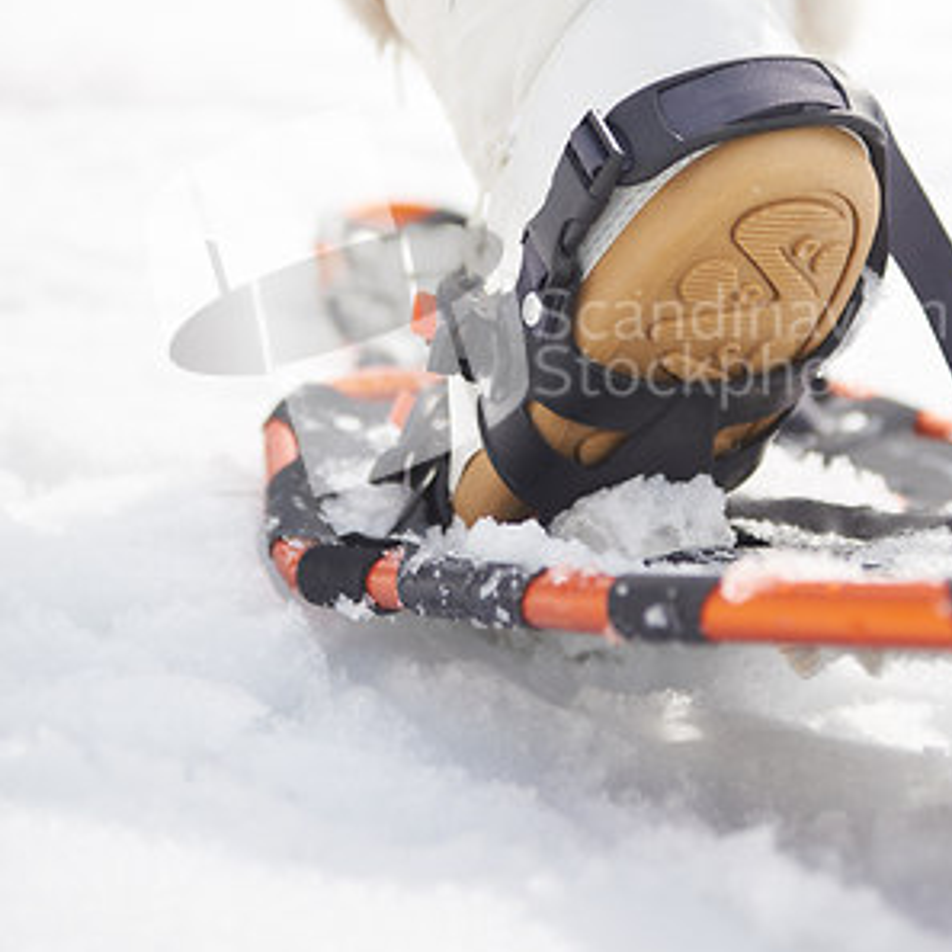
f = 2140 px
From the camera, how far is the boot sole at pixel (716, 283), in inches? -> Somewhere near 27.6 in.
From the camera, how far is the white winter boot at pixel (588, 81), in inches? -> Somewhere near 28.5 in.
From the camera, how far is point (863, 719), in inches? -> Somewhere near 28.5 in.
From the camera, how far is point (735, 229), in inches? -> Somewhere near 27.2 in.
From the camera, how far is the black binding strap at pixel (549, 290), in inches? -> Somewhere near 28.2 in.
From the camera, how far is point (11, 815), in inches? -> Somewhere near 25.5 in.
